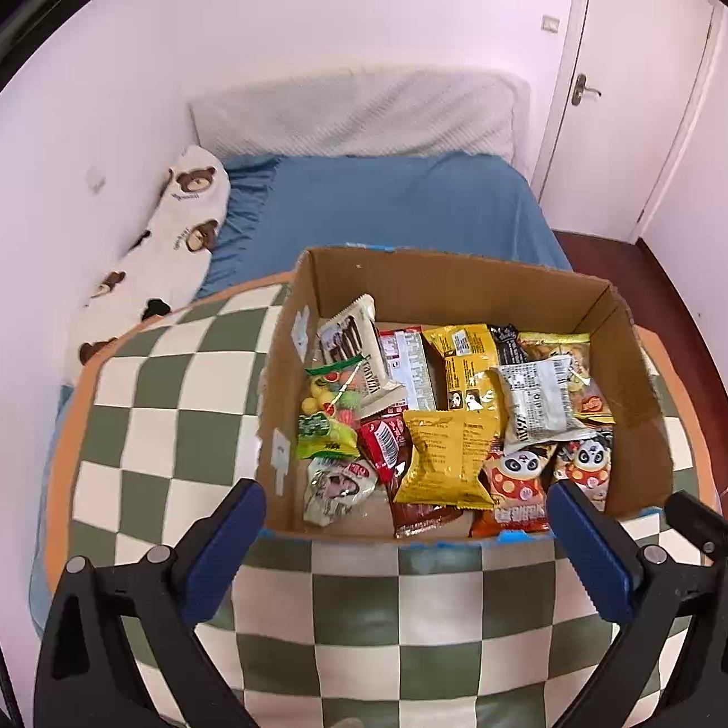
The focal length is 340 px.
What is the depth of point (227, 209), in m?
1.085
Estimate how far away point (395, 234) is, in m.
1.010
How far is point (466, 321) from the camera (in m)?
0.378
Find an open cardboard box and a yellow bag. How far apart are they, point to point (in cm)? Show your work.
Open cardboard box: pixel (446, 279), depth: about 33.2 cm
Yellow bag: pixel (448, 462), depth: about 27.0 cm
Gap in the image plane: about 16.6 cm
Depth gap = 33.2 - 27.0 = 6.2 cm
Total distance = sqrt(gap in the image plane^2 + depth gap^2) = sqrt(16.6^2 + 6.2^2) = 17.7 cm
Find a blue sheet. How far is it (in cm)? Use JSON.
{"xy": [401, 208], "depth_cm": 107.3}
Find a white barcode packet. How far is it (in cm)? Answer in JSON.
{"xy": [539, 406], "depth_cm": 28.7}
